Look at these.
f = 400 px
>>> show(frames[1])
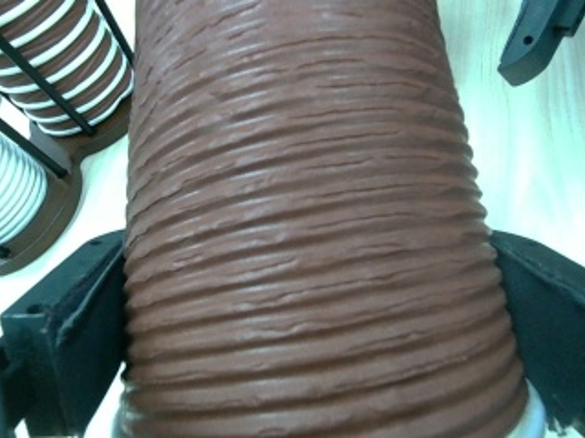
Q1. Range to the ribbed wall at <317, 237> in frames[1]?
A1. Approx. 5.5 centimeters.

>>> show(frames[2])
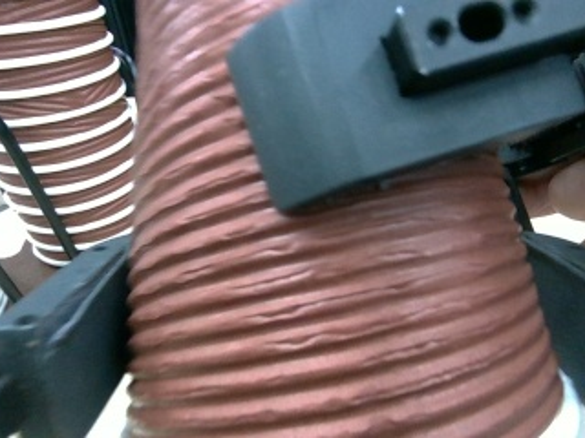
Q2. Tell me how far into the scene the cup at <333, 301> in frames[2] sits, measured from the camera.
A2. Approx. 5.2 centimeters.

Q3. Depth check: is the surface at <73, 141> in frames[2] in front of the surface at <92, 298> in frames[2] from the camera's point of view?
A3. No.

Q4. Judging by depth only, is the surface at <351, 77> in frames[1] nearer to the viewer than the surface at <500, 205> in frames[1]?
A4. Yes.

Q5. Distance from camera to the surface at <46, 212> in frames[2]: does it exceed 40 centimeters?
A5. No.

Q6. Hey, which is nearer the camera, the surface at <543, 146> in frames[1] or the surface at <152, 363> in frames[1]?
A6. The surface at <152, 363> in frames[1].

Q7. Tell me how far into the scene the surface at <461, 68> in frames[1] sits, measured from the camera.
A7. Approx. 25.3 centimeters.

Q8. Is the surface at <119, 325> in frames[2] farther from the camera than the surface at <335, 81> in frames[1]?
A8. Yes.

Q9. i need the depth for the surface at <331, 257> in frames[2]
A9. Approx. 4.9 centimeters.

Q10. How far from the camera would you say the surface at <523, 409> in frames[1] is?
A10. Approx. 6.5 centimeters.

